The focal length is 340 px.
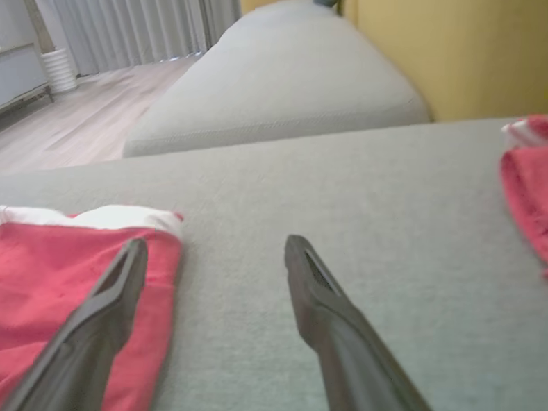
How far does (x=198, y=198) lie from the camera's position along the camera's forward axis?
303 millimetres

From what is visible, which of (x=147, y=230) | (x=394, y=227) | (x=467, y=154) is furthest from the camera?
(x=467, y=154)

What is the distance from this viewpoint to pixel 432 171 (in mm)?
295

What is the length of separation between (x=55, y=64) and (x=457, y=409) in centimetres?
363.6

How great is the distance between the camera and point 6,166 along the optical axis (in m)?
1.549

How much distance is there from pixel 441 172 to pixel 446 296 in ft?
0.428

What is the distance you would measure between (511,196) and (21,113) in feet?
10.907

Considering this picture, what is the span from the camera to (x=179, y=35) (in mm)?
3451

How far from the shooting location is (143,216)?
214mm

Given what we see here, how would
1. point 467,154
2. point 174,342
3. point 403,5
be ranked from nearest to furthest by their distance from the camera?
point 174,342 < point 467,154 < point 403,5

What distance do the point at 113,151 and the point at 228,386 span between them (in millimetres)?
1567

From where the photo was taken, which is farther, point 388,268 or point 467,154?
point 467,154

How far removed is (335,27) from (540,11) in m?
0.812

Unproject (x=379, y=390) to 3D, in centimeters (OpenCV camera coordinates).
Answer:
(1.9, 3.4, 6.4)

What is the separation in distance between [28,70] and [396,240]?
125.47 inches

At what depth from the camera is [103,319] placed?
0.228ft

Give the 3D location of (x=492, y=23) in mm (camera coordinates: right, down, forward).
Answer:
(265, -224, 472)

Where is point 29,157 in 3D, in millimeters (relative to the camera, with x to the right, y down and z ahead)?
(-1277, -257, 1611)

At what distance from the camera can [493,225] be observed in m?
0.234

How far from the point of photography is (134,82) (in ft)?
9.325

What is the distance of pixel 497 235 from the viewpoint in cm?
22.6

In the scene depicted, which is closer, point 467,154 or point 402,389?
point 402,389

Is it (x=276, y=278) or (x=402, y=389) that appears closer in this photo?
(x=402, y=389)
